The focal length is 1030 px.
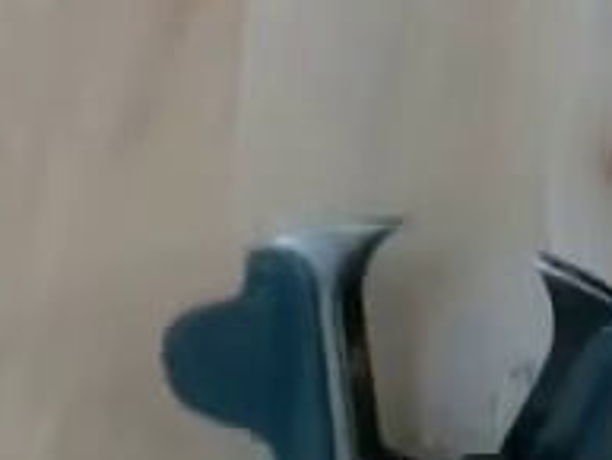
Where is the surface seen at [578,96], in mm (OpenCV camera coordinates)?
(36, -18, 134)

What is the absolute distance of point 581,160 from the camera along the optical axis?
132 millimetres

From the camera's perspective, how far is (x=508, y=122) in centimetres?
13.7

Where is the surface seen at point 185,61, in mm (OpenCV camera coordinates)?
(-16, -23, 155)

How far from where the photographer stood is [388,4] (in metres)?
0.146

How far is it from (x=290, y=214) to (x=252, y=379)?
34 mm

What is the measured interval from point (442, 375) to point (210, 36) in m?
0.058

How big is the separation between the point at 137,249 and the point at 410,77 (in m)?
0.044

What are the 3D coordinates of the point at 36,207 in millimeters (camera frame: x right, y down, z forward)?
(-36, -3, 158)

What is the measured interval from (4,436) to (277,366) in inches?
2.11

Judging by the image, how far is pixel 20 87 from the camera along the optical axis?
16.3 centimetres

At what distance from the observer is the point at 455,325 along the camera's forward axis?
0.439ft

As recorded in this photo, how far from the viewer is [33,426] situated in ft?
0.495

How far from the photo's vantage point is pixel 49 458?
14.9 cm

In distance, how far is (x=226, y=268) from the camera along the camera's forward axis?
14.6cm

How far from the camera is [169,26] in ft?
0.514
